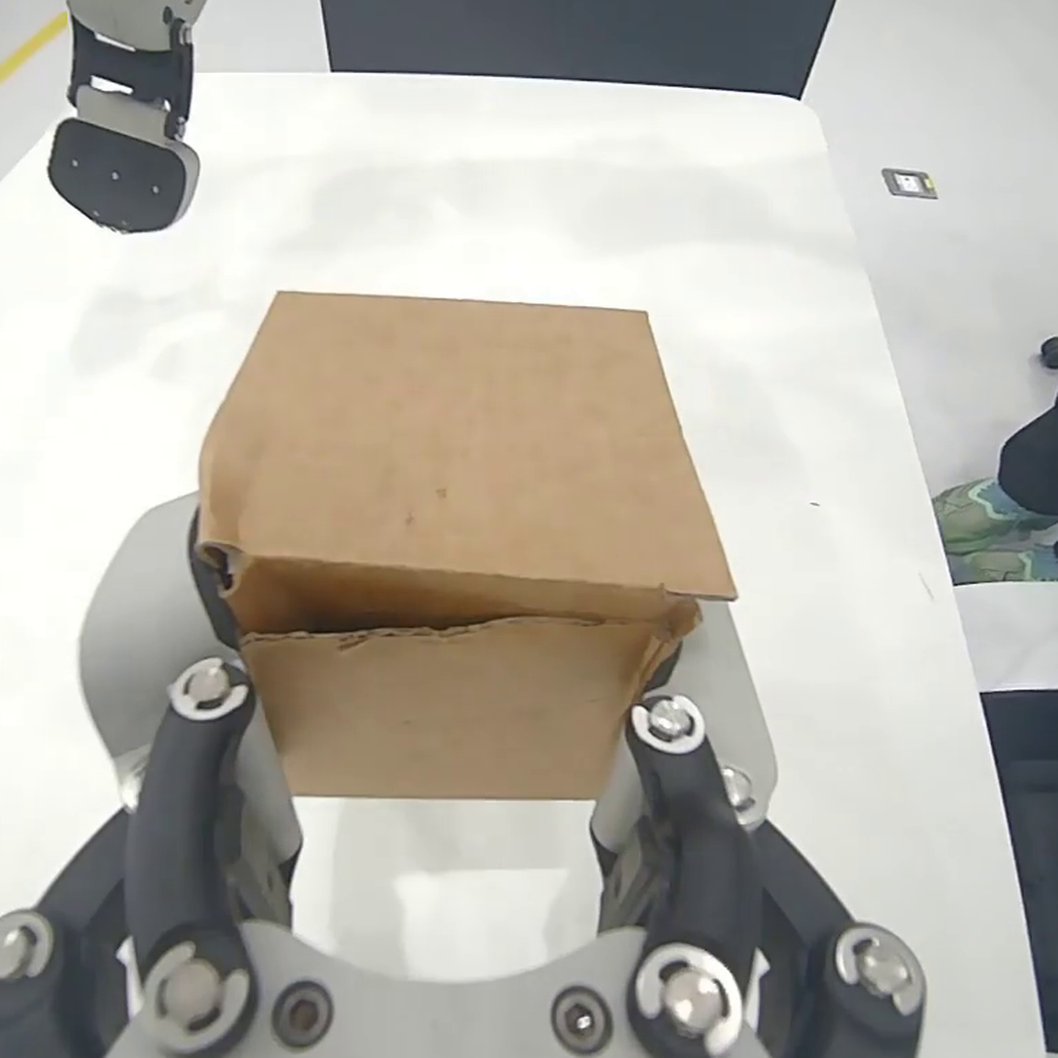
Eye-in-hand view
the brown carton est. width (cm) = 8
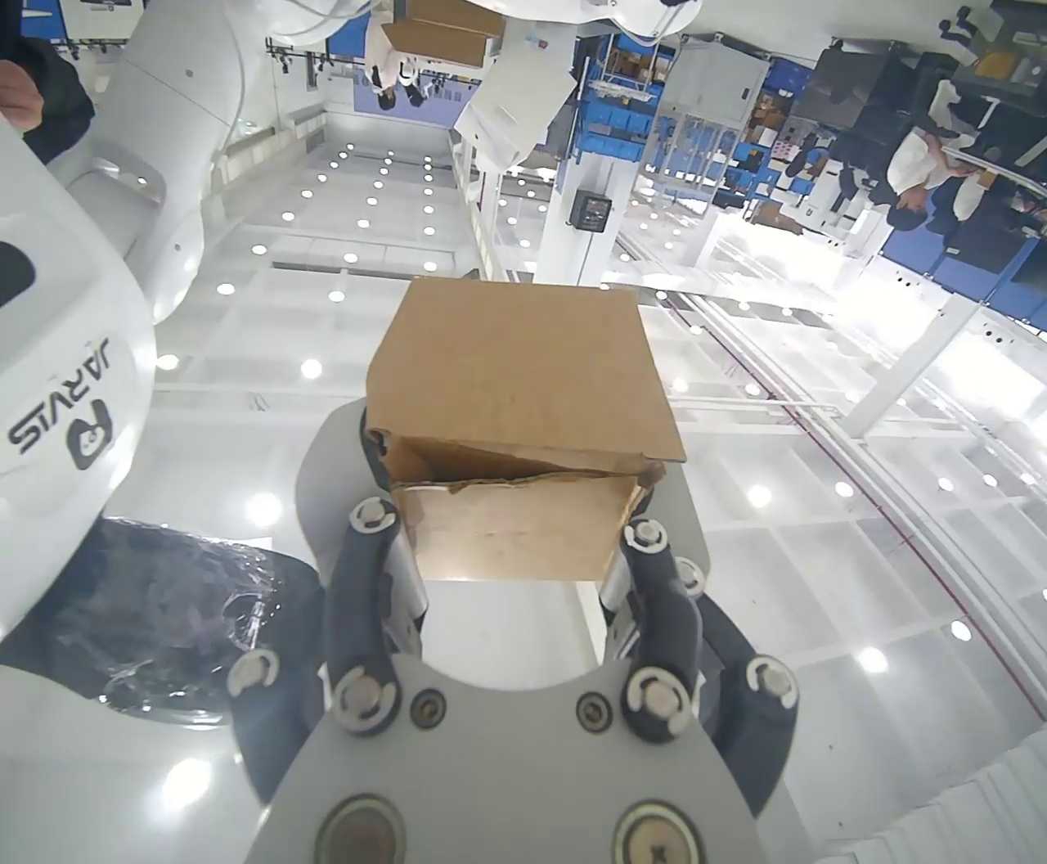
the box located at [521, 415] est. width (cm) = 8
